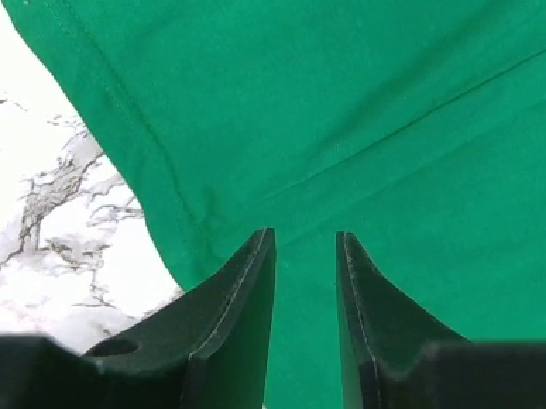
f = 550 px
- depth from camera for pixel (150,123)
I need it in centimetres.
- 22.0 centimetres
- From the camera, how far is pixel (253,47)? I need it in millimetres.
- 208 millimetres
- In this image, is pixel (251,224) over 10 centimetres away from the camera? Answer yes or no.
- yes
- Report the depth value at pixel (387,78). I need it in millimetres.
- 208 millimetres
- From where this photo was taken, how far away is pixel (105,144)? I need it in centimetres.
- 22.0 centimetres
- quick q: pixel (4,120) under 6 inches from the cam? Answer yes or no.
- no
